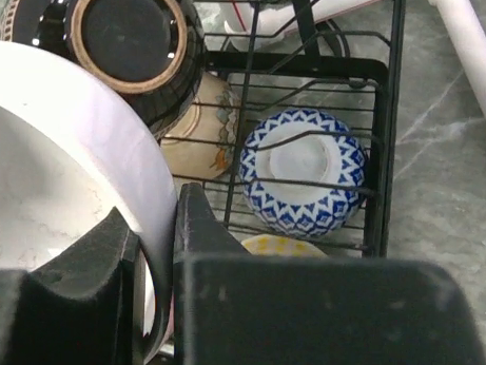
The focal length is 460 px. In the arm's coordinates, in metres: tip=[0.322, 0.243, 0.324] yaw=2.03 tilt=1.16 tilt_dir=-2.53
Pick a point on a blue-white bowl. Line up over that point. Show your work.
Blue-white bowl: at (304, 210)
Going straight down, the gripper lands at: (168, 189)
Error right in the picture ≈ 0.024 m
Error up in the picture ≈ 0.014 m, after correcting for the viewing angle (in raw pixels, the point is below the landing spot)
Picture right, in the arm's axes = (cos(yaw), sin(yaw)) = (cos(2.03), sin(2.03)) = (-0.443, 0.896)
Picture up, in the arm's axes = (-sin(yaw), cos(yaw)) = (-0.896, -0.443)
Move = error right * picture right + error up * picture up = 0.024 * (-0.443, 0.896) + 0.014 * (-0.896, -0.443) = (-0.023, 0.015) m
Goal = tip + move = (0.322, 0.243) + (-0.023, 0.015) = (0.299, 0.258) m
Distance to move = sqrt((-0.023)^2 + 0.015^2) = 0.027 m
Lined up before the move (within 0.02 m)? 0.027 >= 0.02, so no
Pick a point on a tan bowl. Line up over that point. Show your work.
Tan bowl: at (198, 160)
Going straight down, the gripper lands at: (168, 189)
Error right in the picture ≈ -0.065 m, after correcting for the viewing angle (in raw pixels, the point is right of the landing spot)
Error up in the picture ≈ 0.060 m
Picture right, in the arm's axes = (cos(yaw), sin(yaw)) = (cos(2.03), sin(2.03)) = (-0.443, 0.896)
Picture up, in the arm's axes = (-sin(yaw), cos(yaw)) = (-0.896, -0.443)
Move = error right * picture right + error up * picture up = -0.065 * (-0.443, 0.896) + 0.060 * (-0.896, -0.443) = (-0.025, -0.085) m
Goal = tip + move = (0.322, 0.243) + (-0.025, -0.085) = (0.297, 0.158) m
Distance to move = sqrt((-0.025)^2 + (-0.085)^2) = 0.089 m
Lined up before the move (within 0.02 m)? 0.089 >= 0.02, so no
